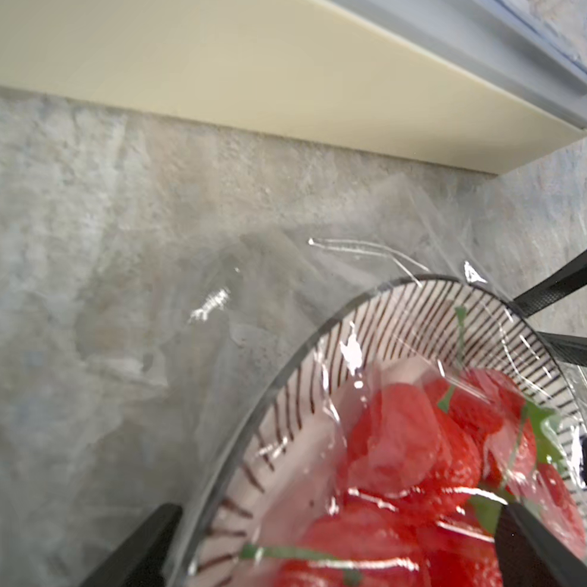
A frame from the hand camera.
how far sideways is the plastic wrap at (x=421, y=415) from the tool tip
Measure in millimetres. Format: JSON Positive means left.
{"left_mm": -23}
what's the forward distance to the plastic wrap at (x=421, y=415) from the fingertips along the gripper's pointing direction
Measure in millimetres. Format: JSON
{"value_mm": 27}
